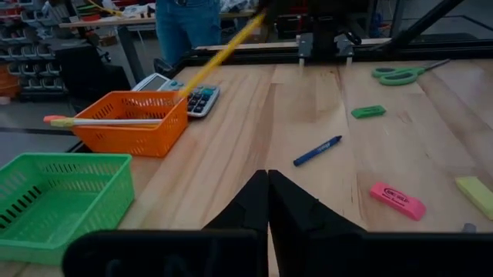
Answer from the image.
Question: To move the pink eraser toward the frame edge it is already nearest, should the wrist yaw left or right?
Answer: left

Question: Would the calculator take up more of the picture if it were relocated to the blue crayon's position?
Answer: yes

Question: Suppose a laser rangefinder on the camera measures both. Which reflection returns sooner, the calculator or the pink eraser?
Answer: the pink eraser

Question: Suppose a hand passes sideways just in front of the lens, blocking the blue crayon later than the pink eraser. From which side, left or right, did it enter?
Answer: right

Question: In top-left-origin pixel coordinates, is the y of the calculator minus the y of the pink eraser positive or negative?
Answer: negative

